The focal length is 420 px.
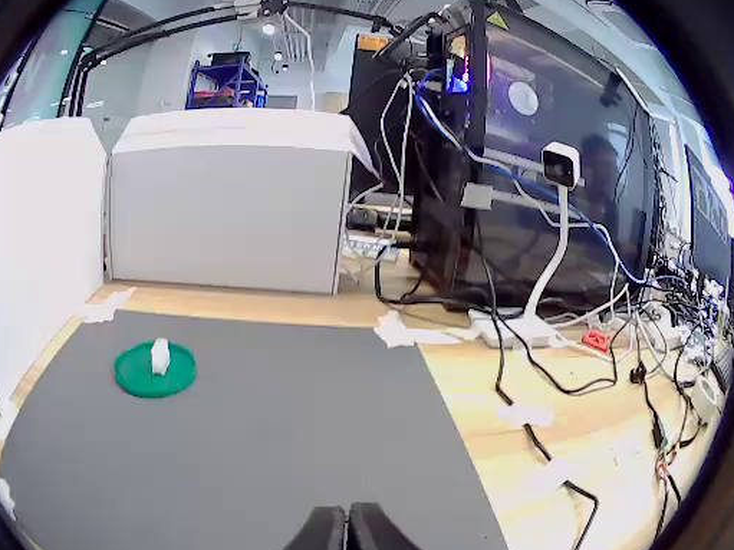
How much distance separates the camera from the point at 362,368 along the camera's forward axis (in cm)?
37.2

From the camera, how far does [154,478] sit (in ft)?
0.635

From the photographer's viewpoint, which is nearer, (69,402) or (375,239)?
(69,402)

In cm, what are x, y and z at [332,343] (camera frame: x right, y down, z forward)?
(-3.5, 7.0, 41.2)

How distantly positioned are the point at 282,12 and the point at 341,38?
5.058 metres

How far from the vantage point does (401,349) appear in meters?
0.415

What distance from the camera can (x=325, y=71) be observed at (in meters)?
4.908

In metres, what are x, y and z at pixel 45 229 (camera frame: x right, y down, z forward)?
(-0.338, -0.056, 0.281)

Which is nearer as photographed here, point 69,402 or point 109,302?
point 69,402

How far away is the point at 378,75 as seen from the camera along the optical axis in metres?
0.581

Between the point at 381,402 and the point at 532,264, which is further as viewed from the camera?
the point at 532,264

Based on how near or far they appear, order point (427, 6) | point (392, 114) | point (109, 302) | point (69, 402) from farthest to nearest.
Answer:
point (427, 6)
point (392, 114)
point (109, 302)
point (69, 402)

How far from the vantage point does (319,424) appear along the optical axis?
287mm

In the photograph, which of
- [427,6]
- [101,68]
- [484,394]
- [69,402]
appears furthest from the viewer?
[427,6]

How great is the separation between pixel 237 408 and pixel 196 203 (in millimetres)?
292

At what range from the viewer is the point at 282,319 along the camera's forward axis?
1.470 ft

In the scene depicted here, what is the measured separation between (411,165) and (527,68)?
284mm

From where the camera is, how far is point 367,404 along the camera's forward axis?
31.9cm

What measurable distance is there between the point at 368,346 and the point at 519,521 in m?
0.260

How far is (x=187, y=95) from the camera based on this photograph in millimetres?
3736

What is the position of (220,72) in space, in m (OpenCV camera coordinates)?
(-1.613, -2.358, 3.739)

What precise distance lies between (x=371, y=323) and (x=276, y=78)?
17.873ft

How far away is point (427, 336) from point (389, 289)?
14.1cm
